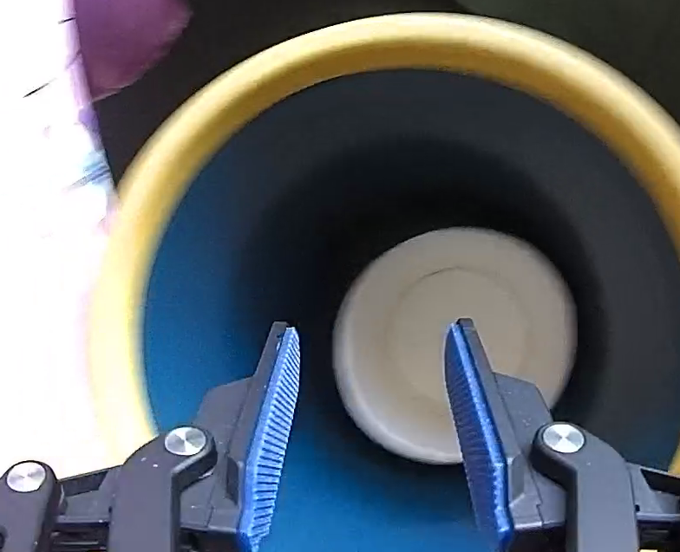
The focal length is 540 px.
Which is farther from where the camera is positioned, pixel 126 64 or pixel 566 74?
pixel 126 64

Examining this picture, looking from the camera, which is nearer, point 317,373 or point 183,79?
point 317,373

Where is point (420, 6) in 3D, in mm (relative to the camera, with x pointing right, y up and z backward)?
(129, 438, -788)

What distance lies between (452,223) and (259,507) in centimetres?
21.8

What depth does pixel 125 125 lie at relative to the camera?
2.964ft

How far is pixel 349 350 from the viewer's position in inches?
11.59

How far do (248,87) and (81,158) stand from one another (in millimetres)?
104

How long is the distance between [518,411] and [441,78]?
13.8 centimetres

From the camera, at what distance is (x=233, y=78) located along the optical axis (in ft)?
0.62

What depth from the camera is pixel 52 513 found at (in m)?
0.07

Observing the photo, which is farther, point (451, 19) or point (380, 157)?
point (380, 157)

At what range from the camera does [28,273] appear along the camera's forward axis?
0.17 metres

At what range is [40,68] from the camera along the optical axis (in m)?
0.22

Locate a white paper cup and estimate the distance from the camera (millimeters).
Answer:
(399, 333), 293 millimeters

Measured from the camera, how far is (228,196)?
21.6 cm

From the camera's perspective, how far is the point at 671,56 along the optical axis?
0.41 metres

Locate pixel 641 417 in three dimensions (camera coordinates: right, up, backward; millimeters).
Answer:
(119, -60, -185)

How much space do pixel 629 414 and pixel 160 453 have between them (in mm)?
190
